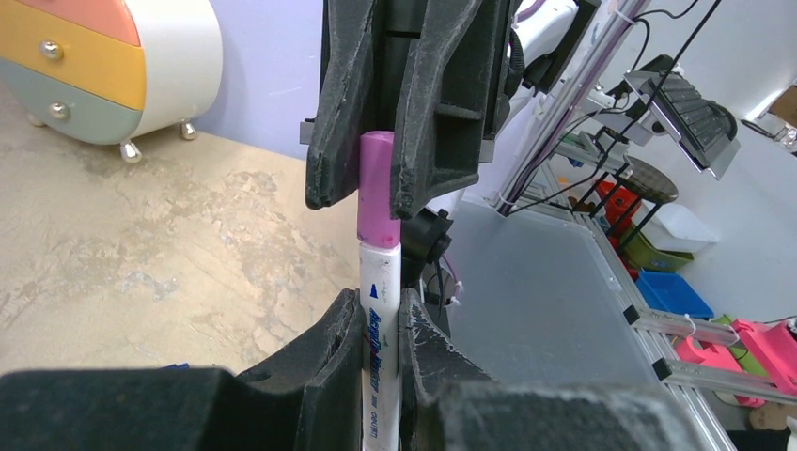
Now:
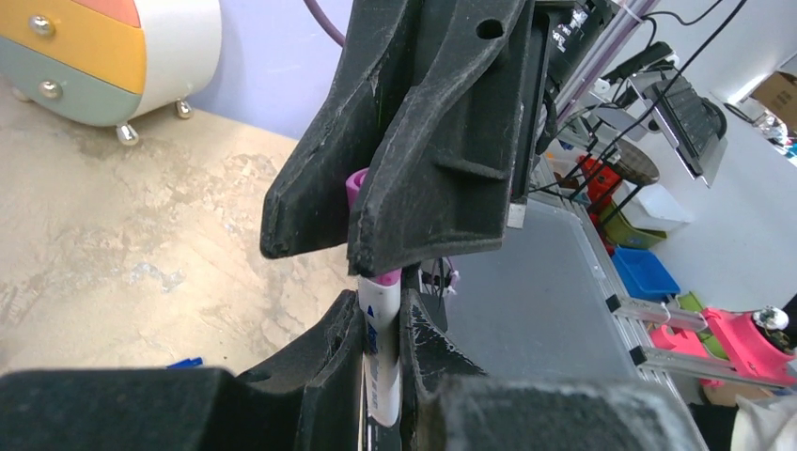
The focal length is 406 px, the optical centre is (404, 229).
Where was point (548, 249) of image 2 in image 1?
[558, 261]
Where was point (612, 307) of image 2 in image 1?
[630, 319]
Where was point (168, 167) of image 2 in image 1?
[170, 184]
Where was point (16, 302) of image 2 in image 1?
[7, 307]
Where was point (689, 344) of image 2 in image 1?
[720, 358]
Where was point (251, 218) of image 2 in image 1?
[249, 230]
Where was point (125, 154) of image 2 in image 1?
[128, 172]
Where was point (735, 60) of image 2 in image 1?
[747, 77]
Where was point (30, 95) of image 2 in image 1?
[42, 119]
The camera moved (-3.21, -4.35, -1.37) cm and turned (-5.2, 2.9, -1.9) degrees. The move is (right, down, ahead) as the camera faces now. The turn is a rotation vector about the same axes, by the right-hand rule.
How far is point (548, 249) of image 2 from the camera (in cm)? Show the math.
Match in image 1: (558, 261)
Lens distortion: small
With the camera's turn undone = (558, 261) rotated by (5.2, -2.9, 1.9) degrees = (534, 228)
Shift in y = 228 - 249 = -21 px
Pixels from centre = 228 - 229 = -1 px
Depth = (focal length × move down - pixels from centre × move ahead) / shift = (406 × (-4.35) - (-1) × (-1.37)) / (-21) = (-1766.1 - 1.37) / (-21) = -1767.47 / (-21) = 84.2 cm
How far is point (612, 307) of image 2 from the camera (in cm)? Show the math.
Match in image 1: (630, 319)
Lens distortion: small
With the camera's turn undone = (630, 319) rotated by (5.2, -2.9, 1.9) degrees = (598, 286)
Shift in y = 286 - 307 = -21 px
Pixels from centre = 286 - 229 = 57 px
Depth = (focal length × move down - pixels from centre × move ahead) / shift = (406 × (-4.35) - 57 × (-1.37)) / (-21) = (-1766.1 - (-78.09)) / (-21) = -1688.01 / (-21) = 80.4 cm
